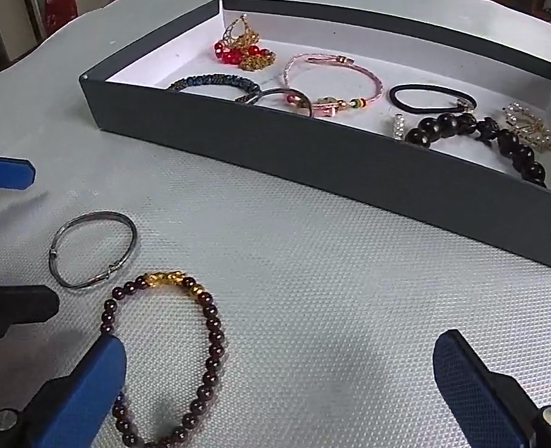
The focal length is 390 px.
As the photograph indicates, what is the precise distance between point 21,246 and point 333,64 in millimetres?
244

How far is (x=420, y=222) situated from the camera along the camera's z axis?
17.3cm

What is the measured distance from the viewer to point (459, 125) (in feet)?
0.672

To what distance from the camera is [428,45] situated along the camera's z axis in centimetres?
25.8

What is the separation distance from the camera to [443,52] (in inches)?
10.06

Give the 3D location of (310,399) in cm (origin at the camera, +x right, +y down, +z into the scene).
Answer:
(1.2, 5.9, 12.2)

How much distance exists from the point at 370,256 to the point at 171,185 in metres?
0.107

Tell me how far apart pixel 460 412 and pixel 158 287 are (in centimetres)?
12.2

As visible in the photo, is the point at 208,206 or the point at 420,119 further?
the point at 420,119

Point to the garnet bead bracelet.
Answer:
[168,361]

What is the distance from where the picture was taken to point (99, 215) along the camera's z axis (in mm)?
183

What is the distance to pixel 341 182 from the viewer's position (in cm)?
17.8

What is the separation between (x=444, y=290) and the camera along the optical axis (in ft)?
0.486

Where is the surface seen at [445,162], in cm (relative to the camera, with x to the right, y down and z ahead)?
(6.7, -2.5, 14.3)

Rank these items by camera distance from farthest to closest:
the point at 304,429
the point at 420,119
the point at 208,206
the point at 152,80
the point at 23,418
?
1. the point at 152,80
2. the point at 420,119
3. the point at 208,206
4. the point at 304,429
5. the point at 23,418

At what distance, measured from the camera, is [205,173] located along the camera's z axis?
0.202 metres

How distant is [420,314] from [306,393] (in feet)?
0.178
